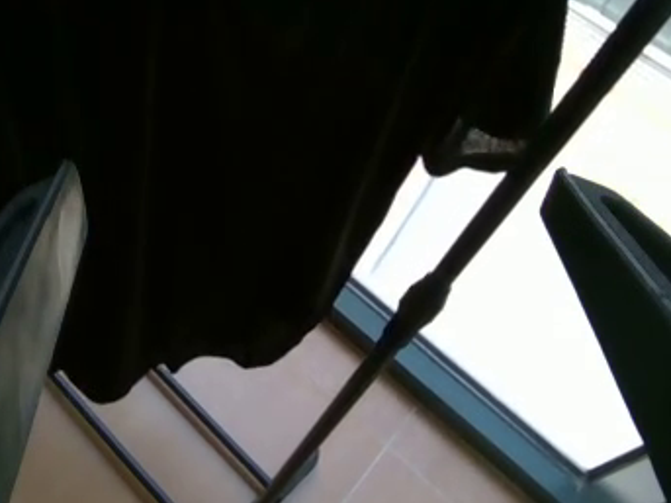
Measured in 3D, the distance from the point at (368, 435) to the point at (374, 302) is 0.32m.
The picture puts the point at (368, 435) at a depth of 1.40m.
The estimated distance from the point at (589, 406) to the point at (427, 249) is 0.47m.
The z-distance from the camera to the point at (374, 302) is 1.57m.
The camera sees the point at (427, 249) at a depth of 1.50m.
